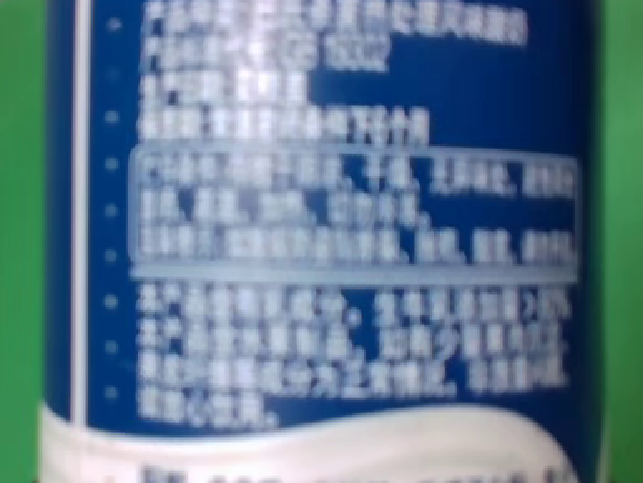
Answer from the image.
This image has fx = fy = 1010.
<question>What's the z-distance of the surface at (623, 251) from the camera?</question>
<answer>Roughly 369 millimetres</answer>
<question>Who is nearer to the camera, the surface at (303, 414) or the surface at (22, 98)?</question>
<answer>The surface at (303, 414)</answer>
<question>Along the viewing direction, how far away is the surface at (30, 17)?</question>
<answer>Roughly 618 millimetres</answer>
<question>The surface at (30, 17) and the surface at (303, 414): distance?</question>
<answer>Roughly 594 millimetres</answer>
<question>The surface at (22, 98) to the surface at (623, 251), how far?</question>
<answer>Roughly 348 millimetres</answer>
